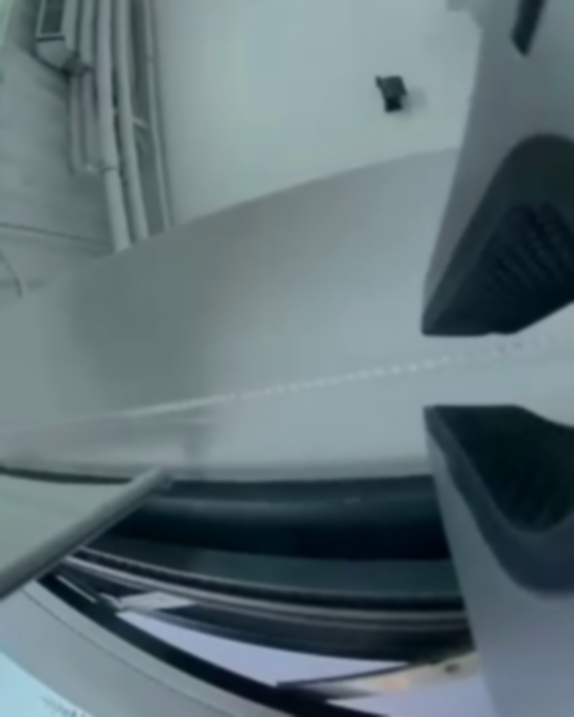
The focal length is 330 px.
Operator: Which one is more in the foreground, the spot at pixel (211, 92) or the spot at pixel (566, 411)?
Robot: the spot at pixel (566, 411)
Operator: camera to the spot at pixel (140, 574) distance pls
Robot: 0.219 metres
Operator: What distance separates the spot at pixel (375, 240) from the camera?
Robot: 0.219 metres
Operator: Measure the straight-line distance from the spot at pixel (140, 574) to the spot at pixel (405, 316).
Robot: 0.286 metres
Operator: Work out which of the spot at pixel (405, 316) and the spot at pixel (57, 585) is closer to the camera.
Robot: the spot at pixel (405, 316)
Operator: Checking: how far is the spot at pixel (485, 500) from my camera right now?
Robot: 0.062 metres
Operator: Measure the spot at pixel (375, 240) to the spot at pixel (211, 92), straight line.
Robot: 2.414 metres
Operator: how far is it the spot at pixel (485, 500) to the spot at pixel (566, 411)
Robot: 0.205 metres
